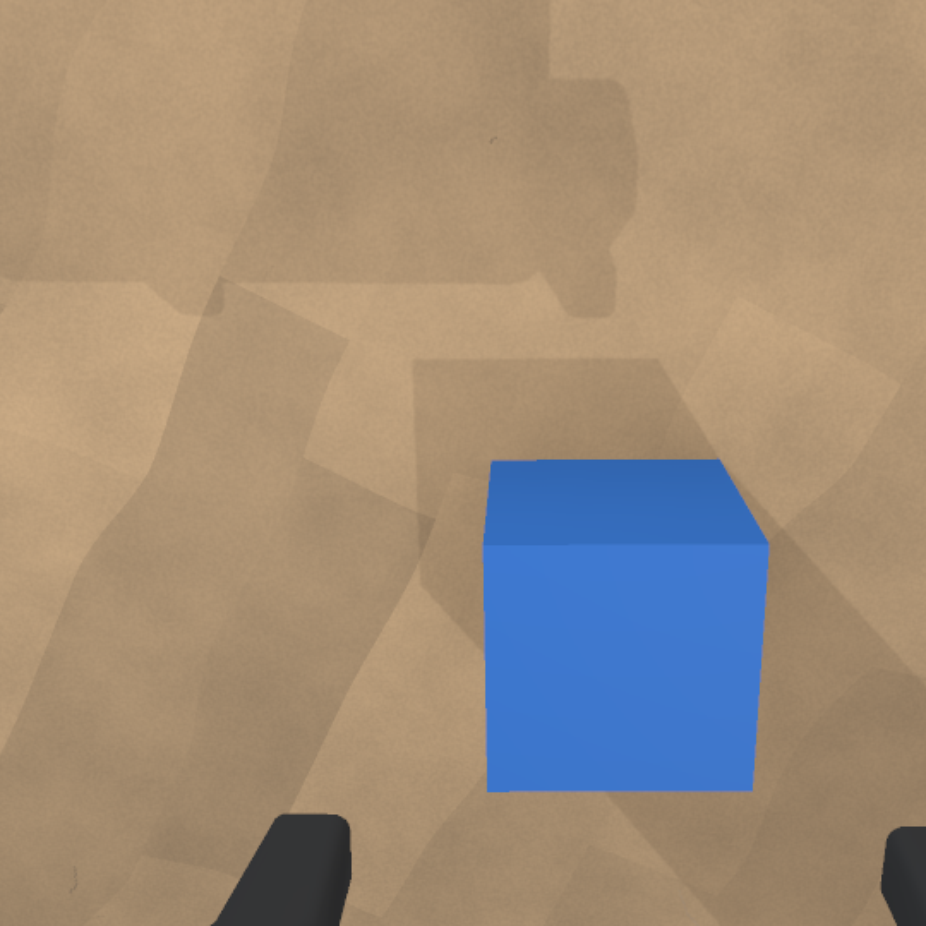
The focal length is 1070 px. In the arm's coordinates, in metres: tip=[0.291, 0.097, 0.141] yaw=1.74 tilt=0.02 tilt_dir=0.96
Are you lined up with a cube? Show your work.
Cube: pixel (621, 626)
Where the gripper would land: (586, 624)
Error right in the picture ≈ 0.006 m
Error up in the picture ≈ -0.001 m
Picture right, in the arm's axes = (cos(yaw), sin(yaw)) = (cos(1.74), sin(1.74)) = (-0.168, 0.986)
Picture up, in the arm's axes = (-sin(yaw), cos(yaw)) = (-0.986, -0.168)
Move = error right × picture right + error up × picture up = 0.006 × (-0.168, 0.986) + (-0.001) × (-0.986, -0.168) = (0.000, 0.006) m
Target = tip + move = (0.291, 0.097) + (0.000, 0.006) = (0.291, 0.103) m
Length of the move = √(0.000² + 0.006²) = 0.006 m
Lined up (within 0.02 m)? 0.006 < 0.02, so yes
